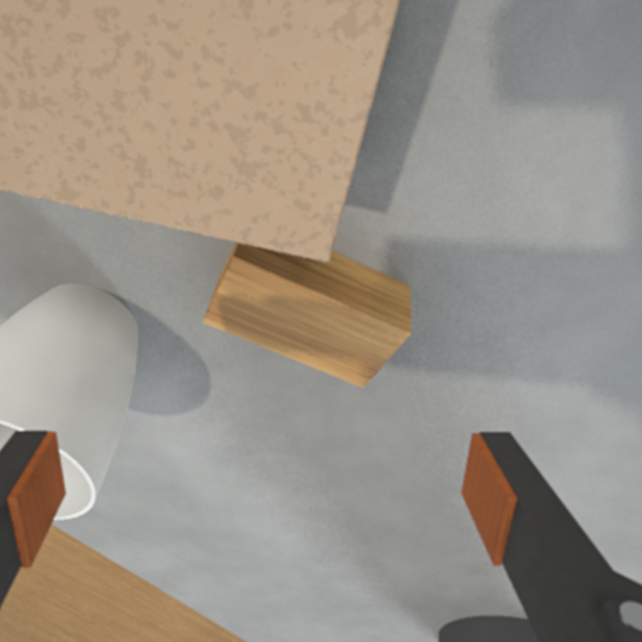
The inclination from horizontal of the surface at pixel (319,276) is 90°.
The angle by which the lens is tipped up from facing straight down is 43°.
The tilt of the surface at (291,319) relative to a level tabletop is 0°.
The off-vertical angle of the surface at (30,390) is 2°.
